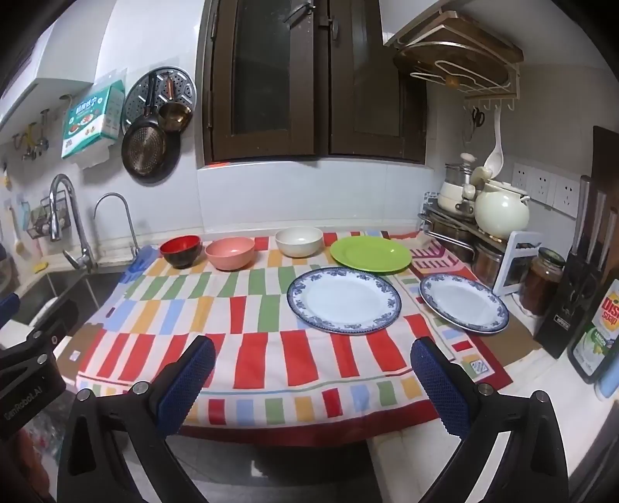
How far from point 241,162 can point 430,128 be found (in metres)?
0.590

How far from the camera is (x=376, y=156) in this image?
0.657 m

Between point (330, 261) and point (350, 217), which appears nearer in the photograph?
point (330, 261)

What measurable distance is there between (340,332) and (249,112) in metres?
0.598

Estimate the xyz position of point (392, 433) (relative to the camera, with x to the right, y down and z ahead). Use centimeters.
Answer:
(8.5, 18.0, 19.9)

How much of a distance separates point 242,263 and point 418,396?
0.419 m

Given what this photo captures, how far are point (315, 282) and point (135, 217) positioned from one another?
60.4 cm

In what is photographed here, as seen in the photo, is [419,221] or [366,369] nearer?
[366,369]

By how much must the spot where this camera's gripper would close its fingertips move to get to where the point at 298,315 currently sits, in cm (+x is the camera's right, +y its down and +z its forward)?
(-2.4, 3.9, 22.9)

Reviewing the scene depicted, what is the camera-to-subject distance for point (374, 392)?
244 millimetres

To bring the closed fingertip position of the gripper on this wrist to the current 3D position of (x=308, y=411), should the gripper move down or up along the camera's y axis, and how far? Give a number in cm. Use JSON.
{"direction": "down", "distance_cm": 12.5}

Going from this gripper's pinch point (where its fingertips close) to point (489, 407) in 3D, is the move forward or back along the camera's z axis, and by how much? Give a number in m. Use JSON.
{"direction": "back", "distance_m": 0.078}

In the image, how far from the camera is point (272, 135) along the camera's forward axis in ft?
1.783

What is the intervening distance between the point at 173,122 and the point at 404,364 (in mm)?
697

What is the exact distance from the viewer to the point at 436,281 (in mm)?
448

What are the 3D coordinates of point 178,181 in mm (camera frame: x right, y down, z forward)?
(-379, -238, 563)

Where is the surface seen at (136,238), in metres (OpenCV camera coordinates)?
(-0.569, -0.091, 0.613)

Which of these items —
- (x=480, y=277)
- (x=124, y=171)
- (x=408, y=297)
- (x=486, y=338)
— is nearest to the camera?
(x=486, y=338)

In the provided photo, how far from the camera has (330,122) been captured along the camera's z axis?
0.597 meters

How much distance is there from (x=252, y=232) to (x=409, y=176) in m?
0.492

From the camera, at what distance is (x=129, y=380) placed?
0.755 feet

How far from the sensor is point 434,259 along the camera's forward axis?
569 mm

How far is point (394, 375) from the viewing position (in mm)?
268

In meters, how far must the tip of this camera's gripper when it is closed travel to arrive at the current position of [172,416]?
0.087

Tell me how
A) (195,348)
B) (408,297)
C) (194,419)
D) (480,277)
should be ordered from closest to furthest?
(195,348) → (194,419) → (408,297) → (480,277)

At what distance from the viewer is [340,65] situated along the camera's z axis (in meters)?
0.511

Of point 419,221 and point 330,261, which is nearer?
point 330,261
